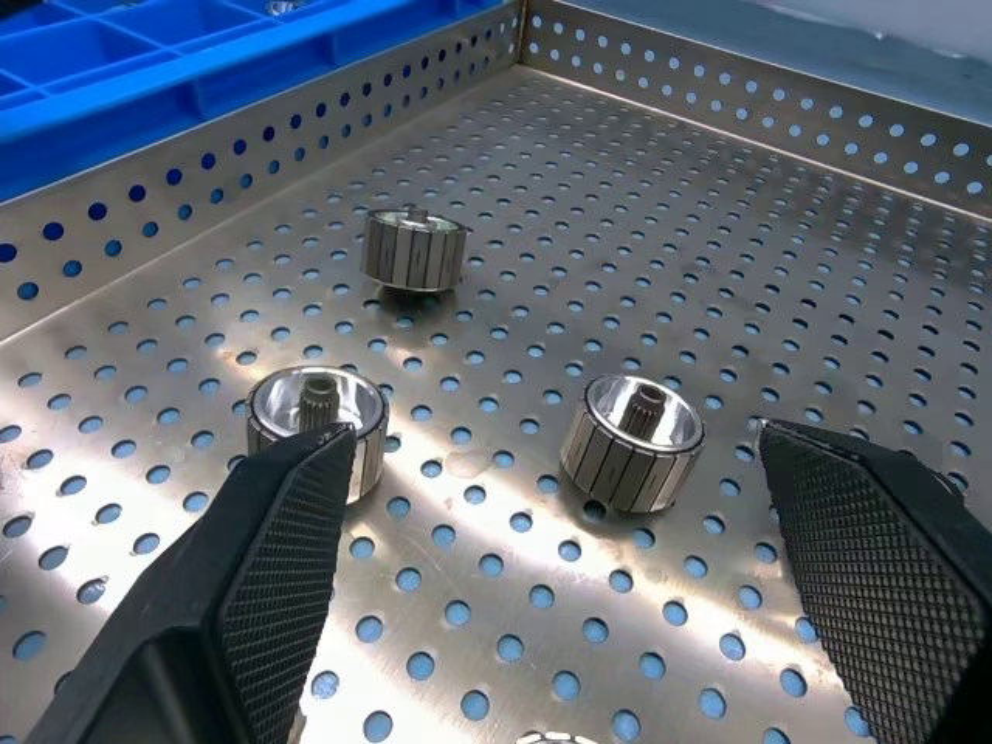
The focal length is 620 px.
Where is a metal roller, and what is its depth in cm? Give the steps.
Location: (631, 448)
Edges: (602, 501), (660, 386)
Size in pixels = sqrt((660 - 602)^2 + (501 - 386)^2) = 129 px
Actual size: about 4.0 cm
Distance from the camera = focal length * actual size / size in pixels = 620 * 4.0 / 129 = 19.2 cm
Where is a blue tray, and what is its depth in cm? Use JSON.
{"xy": [177, 73], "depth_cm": 24.1}
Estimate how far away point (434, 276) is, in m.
0.247
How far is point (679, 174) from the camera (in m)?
0.365
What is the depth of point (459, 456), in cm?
20.9
